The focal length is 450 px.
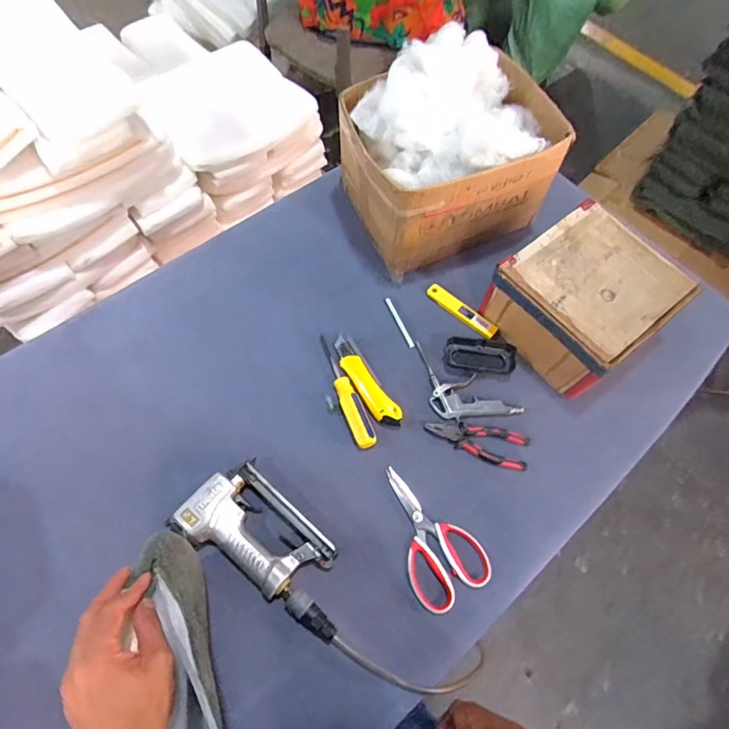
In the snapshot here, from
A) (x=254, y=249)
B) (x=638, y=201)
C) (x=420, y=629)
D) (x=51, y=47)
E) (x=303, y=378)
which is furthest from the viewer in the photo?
(x=638, y=201)

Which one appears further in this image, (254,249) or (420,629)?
(254,249)

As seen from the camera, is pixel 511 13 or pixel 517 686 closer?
pixel 517 686

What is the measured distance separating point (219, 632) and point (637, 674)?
1225 mm

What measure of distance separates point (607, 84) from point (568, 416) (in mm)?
2323

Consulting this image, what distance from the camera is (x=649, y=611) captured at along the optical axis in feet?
4.448

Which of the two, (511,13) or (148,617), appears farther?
(511,13)

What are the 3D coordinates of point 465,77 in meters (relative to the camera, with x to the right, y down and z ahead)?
(0.153, -0.434, 0.685)

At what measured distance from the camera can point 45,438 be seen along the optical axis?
661mm

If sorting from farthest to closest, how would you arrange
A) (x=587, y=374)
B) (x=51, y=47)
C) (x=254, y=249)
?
(x=51, y=47) → (x=254, y=249) → (x=587, y=374)

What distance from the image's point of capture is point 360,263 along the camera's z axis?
0.815m

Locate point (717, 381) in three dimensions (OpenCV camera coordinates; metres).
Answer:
(1.288, 0.064, 1.650)

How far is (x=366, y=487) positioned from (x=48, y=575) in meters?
0.427

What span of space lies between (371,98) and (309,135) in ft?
2.796

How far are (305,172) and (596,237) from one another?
3.691 ft

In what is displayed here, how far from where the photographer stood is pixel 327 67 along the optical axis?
1.545 metres

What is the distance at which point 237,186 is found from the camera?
1.360m

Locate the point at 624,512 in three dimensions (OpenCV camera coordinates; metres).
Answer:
(0.799, 0.456, 1.391)

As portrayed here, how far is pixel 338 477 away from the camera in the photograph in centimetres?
65.9

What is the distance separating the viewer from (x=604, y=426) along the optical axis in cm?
72.8

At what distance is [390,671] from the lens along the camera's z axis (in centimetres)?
56.6

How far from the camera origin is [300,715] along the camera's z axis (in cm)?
54.2

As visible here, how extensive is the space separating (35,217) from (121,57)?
0.852 m
